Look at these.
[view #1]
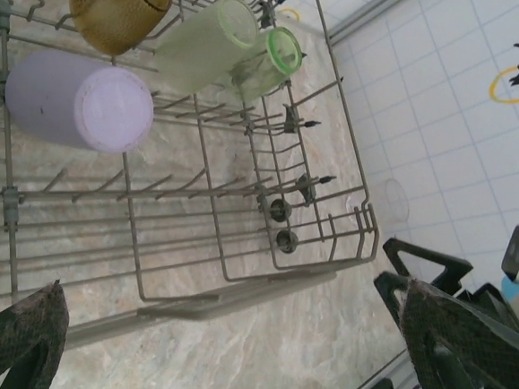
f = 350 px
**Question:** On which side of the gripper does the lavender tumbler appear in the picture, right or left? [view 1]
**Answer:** left

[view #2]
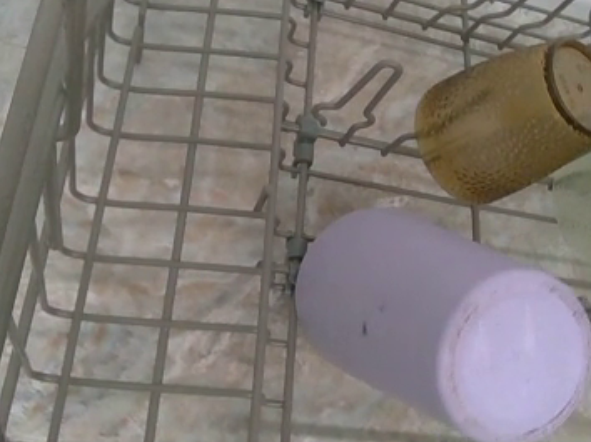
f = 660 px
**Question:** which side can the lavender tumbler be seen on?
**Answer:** right

